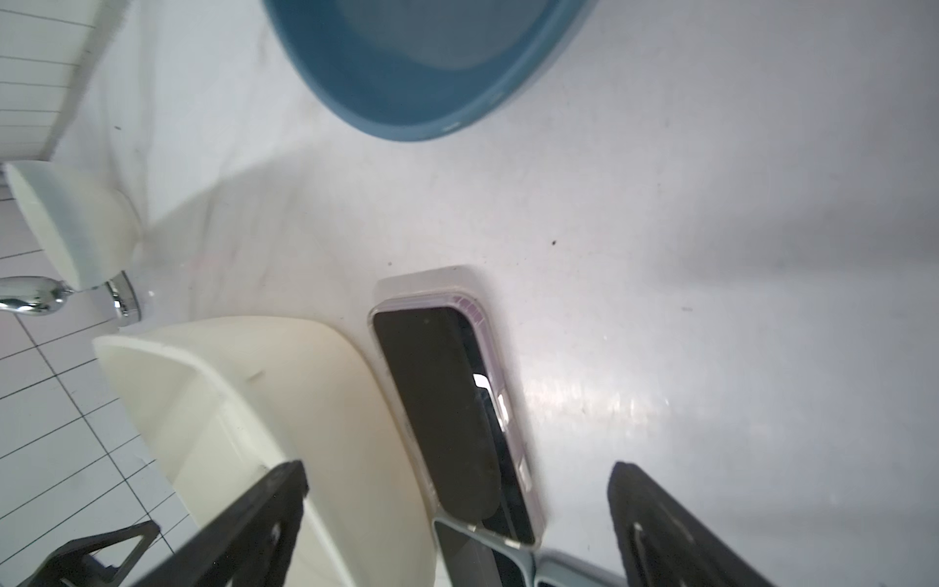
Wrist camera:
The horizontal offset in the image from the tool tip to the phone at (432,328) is 1.5 cm to the left.
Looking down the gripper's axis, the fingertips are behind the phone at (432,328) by 8.1 cm.
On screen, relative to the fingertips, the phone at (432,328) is higher.
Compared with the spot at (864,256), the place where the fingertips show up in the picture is lower.
